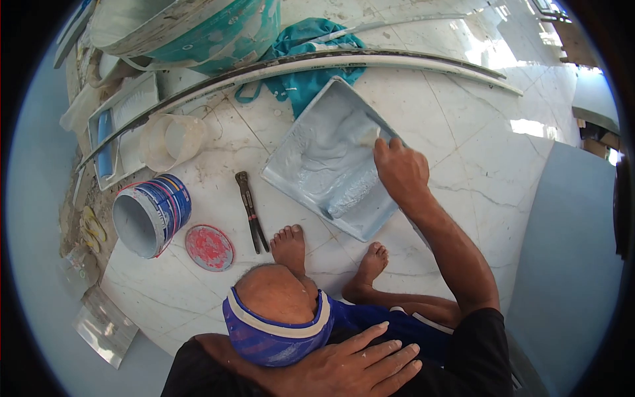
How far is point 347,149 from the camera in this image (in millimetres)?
492

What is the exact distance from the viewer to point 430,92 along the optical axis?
0.47 metres

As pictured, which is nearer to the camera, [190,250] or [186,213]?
[186,213]

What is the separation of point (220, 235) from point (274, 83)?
45.0 centimetres

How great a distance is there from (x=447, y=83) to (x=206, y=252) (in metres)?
0.94

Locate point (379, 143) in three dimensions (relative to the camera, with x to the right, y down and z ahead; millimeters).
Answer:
(108, -112, 338)

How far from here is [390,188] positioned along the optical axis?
1.065 feet

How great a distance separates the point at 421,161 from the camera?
30.4cm

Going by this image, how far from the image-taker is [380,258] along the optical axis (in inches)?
24.54

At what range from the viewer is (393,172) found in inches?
12.22

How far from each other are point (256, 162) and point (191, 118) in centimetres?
20.9

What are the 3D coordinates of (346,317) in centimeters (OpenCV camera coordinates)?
(7.3, 28.0, 45.8)

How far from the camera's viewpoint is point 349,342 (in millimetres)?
179

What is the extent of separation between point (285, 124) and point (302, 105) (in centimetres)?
6.6

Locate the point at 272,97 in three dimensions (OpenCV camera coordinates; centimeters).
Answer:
(-11.4, -27.4, 44.9)

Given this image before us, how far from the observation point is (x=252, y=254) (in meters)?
0.60

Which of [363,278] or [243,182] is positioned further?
[363,278]

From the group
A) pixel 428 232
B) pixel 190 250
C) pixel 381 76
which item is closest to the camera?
pixel 428 232

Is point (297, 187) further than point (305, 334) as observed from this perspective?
Yes

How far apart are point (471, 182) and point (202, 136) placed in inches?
33.47

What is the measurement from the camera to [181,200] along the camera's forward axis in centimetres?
46.4

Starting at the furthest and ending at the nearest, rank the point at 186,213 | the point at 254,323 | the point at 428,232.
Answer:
1. the point at 186,213
2. the point at 428,232
3. the point at 254,323

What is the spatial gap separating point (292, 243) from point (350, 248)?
0.18m
